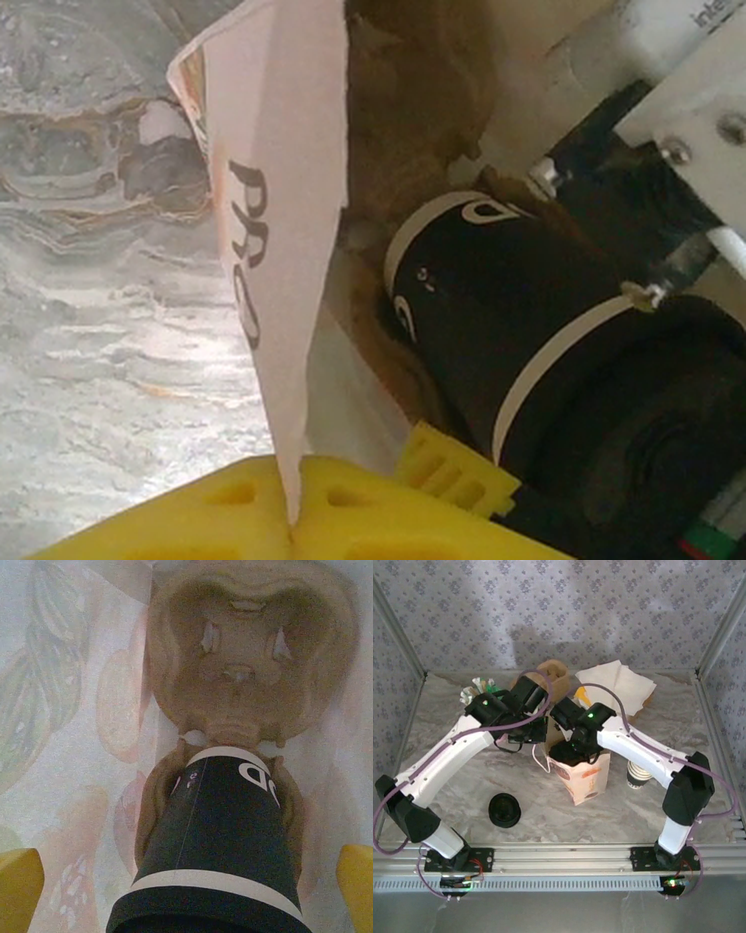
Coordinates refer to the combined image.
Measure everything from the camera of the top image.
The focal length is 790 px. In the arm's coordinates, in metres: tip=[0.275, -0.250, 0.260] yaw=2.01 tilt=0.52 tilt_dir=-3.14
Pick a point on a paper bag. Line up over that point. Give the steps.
Paper bag: at (287, 267)
Where the gripper would land: (150, 298)
Error right in the picture ≈ -0.003 m
Error up in the picture ≈ 0.028 m
Picture right, in the arm's axes = (cos(yaw), sin(yaw)) = (cos(2.01), sin(2.01)) = (-0.425, 0.905)
Picture up, in the arm's axes = (-sin(yaw), cos(yaw)) = (-0.905, -0.425)
Move = error right × picture right + error up × picture up = -0.003 × (-0.425, 0.905) + 0.028 × (-0.905, -0.425) = (-0.024, -0.015) m
Goal = tip + move = (0.275, -0.250) + (-0.024, -0.015) = (0.251, -0.265) m
Distance to move = √((-0.024)² + (-0.015)²) = 0.028 m
Already lined up (within 0.02 m)? 0.028 ≥ 0.02, so no
